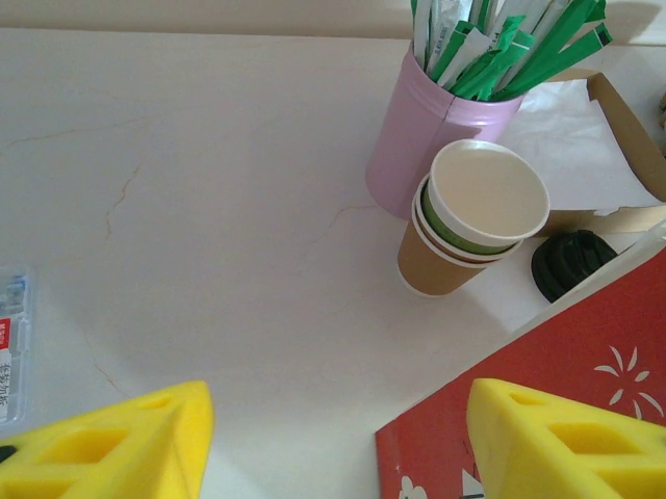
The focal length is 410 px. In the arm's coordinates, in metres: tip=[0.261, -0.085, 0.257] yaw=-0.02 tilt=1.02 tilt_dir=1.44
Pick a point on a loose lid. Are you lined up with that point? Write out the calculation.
Loose lid: pixel (572, 265)
Going straight down, the gripper lands at: (285, 472)
Gap right in the picture: about 0.265 m
Gap up in the picture: about 0.173 m
Picture right, in the arm's axes = (cos(yaw), sin(yaw)) = (cos(-0.02), sin(-0.02)) = (1.000, -0.020)
Picture up, in the arm's axes = (-sin(yaw), cos(yaw)) = (0.020, 1.000)
Move = gap right * picture right + gap up * picture up = 0.265 * (1.000, -0.020) + 0.173 * (0.020, 1.000) = (0.268, 0.168) m
New position = tip + move = (0.261, -0.085) + (0.268, 0.168) = (0.529, 0.083) m
Distance to move = sqrt(0.268^2 + 0.168^2) = 0.316 m
Lined up (within 0.02 m)? 0.316 >= 0.02, so no
